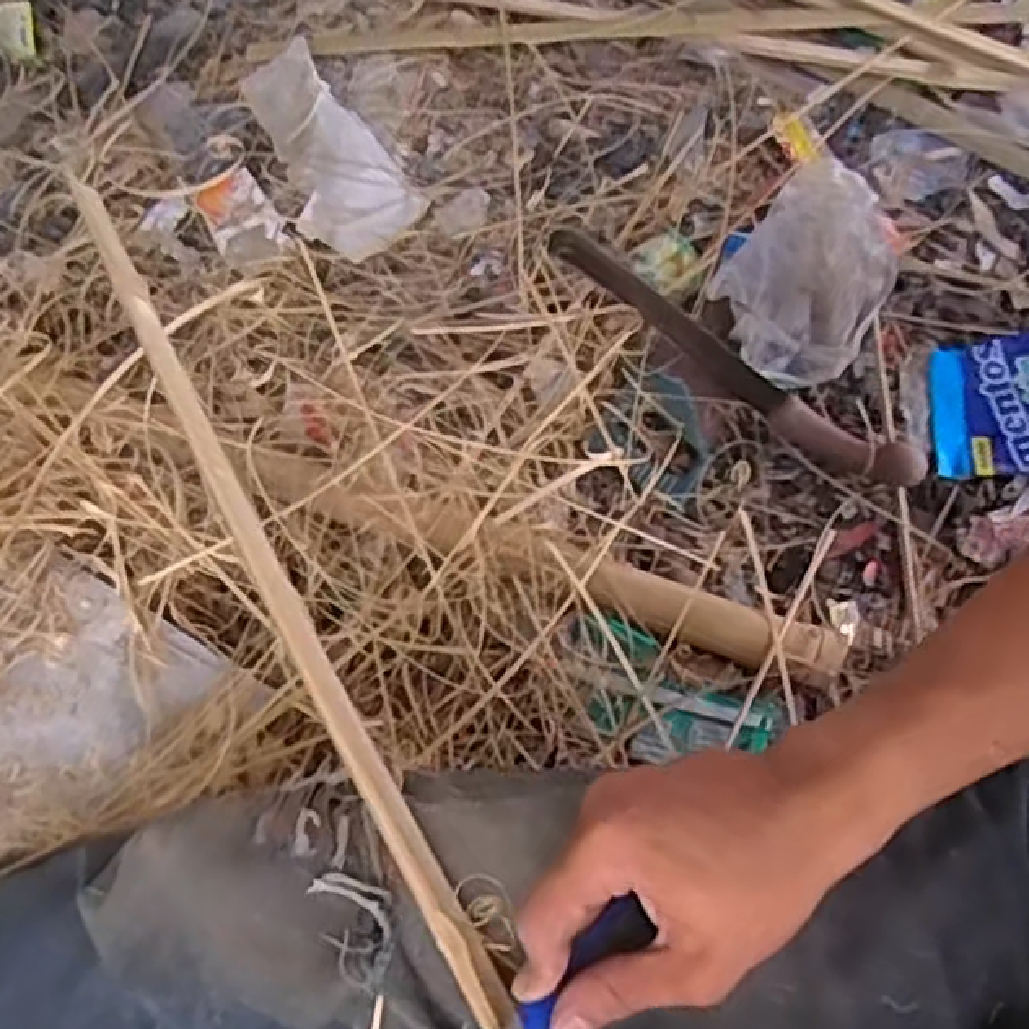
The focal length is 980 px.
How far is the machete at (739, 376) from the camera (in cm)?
86.1
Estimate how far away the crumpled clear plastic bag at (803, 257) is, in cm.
89.0
